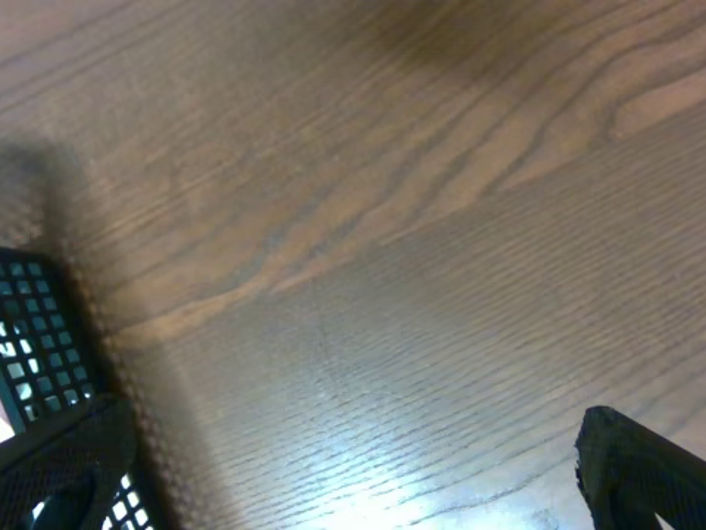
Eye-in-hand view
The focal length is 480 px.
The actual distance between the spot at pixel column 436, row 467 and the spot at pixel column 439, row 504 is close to 0.023 meters.
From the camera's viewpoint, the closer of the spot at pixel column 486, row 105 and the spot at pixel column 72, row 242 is the spot at pixel column 486, row 105.
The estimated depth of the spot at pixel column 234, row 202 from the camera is 0.306 meters.
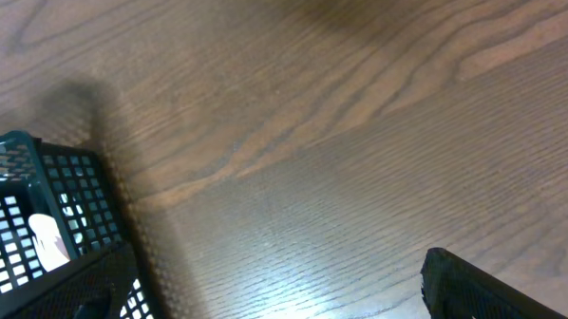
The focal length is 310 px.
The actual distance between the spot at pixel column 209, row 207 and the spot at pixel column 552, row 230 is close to 0.302 meters.
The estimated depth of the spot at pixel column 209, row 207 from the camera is 0.310 meters.
